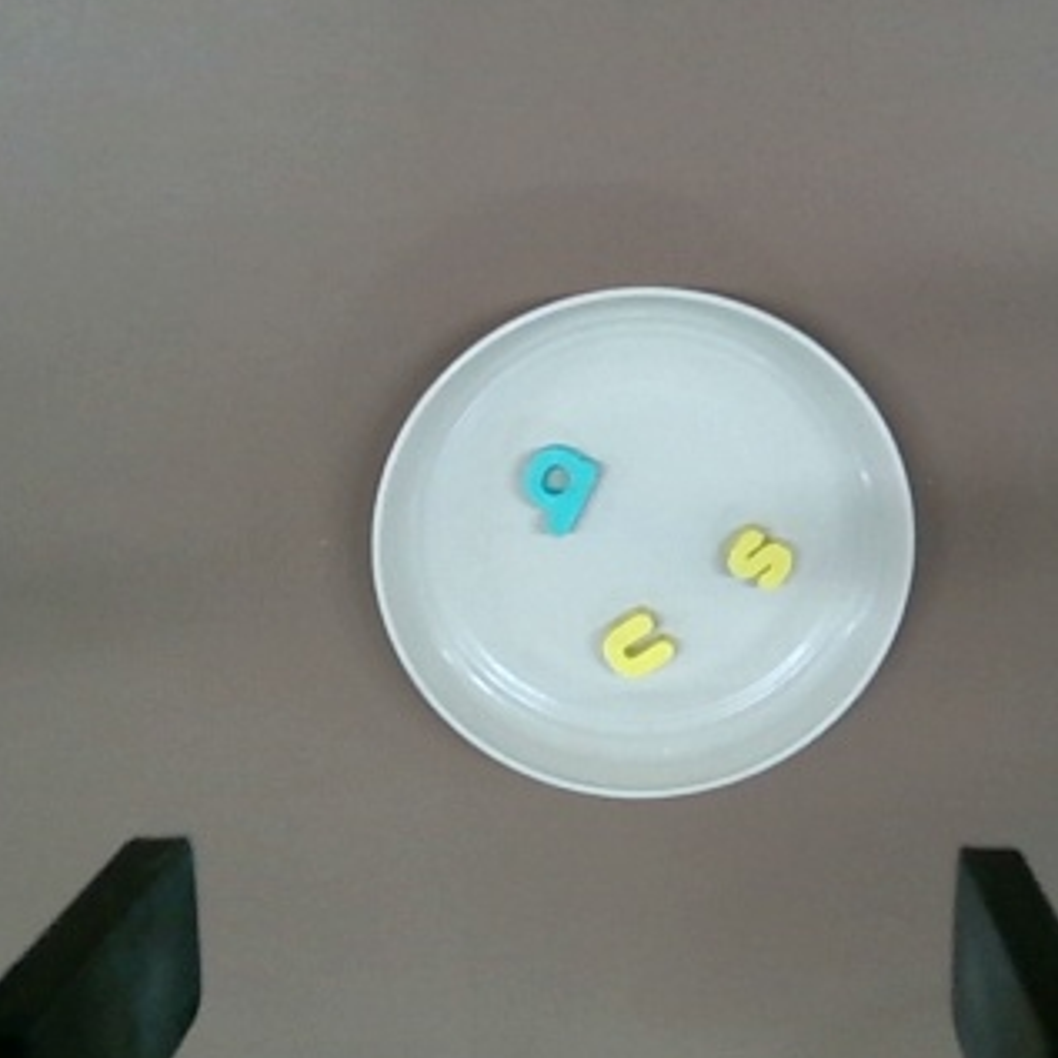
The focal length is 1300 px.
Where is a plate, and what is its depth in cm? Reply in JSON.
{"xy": [645, 525], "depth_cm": 49.0}
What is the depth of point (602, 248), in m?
0.468
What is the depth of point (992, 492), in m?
0.498
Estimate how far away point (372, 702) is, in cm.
50.9
